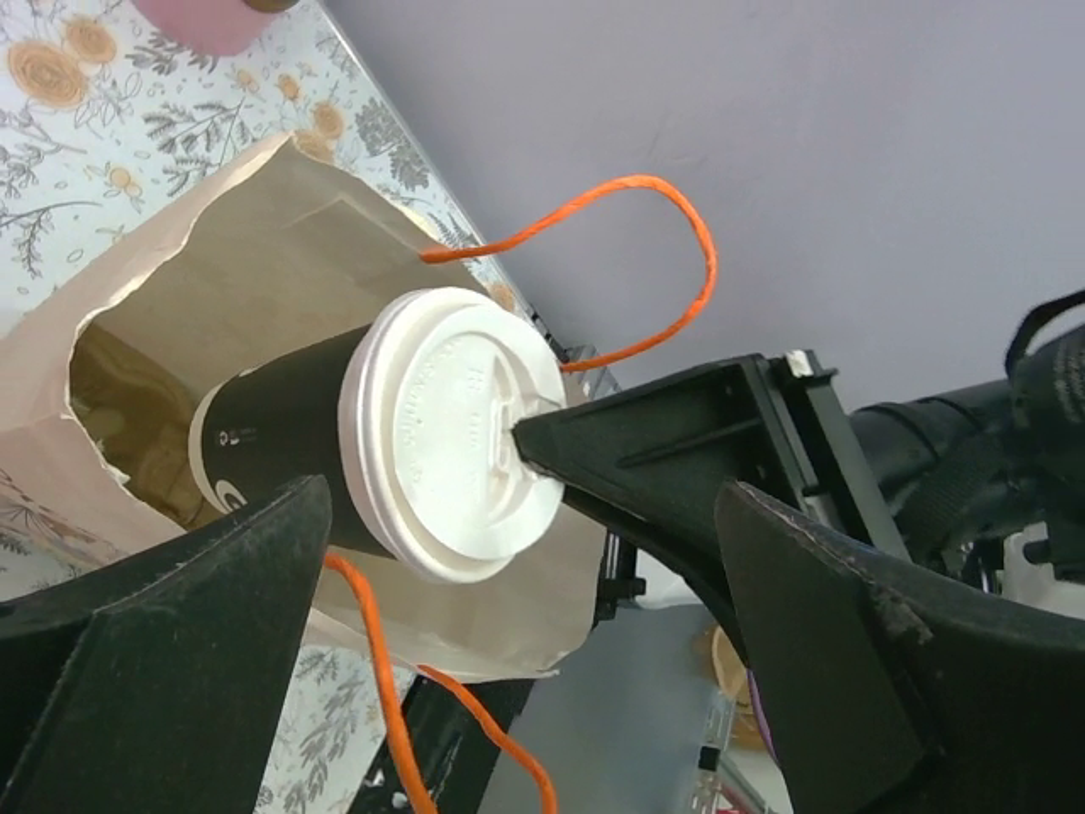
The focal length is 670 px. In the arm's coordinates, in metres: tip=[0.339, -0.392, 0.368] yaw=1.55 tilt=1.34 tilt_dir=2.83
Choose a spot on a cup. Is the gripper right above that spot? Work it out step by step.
Cup: pixel (400, 407)
Going straight down, the gripper lands at: (395, 513)
Error right in the image ≈ -0.006 m
Error up in the image ≈ 0.027 m
Image right, in the arm's axes = (cos(yaw), sin(yaw)) = (cos(1.55), sin(1.55)) = (0.021, 1.000)
Image up, in the arm's axes = (-sin(yaw), cos(yaw)) = (-1.000, 0.021)
Move = error right · image right + error up · image up = -0.006 · (0.021, 1.000) + 0.027 · (-1.000, 0.021) = (-0.027, -0.005) m
Target = tip + move = (0.339, -0.392) + (-0.027, -0.005) = (0.312, -0.397) m
Distance to move = √((-0.027)² + (-0.005)²) = 0.027 m
Lined up (within 0.02 m)? 0.027 ≥ 0.02, so no
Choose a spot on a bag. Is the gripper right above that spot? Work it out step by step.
Bag: pixel (280, 255)
Going straight down, the gripper lands at: (395, 513)
Error right in the image ≈ 0.005 m (measured parallel to the ground, though from here the point appears left of the landing spot)
Error up in the image ≈ 0.115 m
Image right, in the arm's axes = (cos(yaw), sin(yaw)) = (cos(1.55), sin(1.55)) = (0.021, 1.000)
Image up, in the arm's axes = (-sin(yaw), cos(yaw)) = (-1.000, 0.021)
Move = error right · image right + error up · image up = 0.005 · (0.021, 1.000) + 0.115 · (-1.000, 0.021) = (-0.115, 0.007) m
Target = tip + move = (0.339, -0.392) + (-0.115, 0.007) = (0.224, -0.385) m
Distance to move = √((-0.115)² + 0.007²) = 0.115 m
Lined up (within 0.02 m)? 0.115 ≥ 0.02, so no
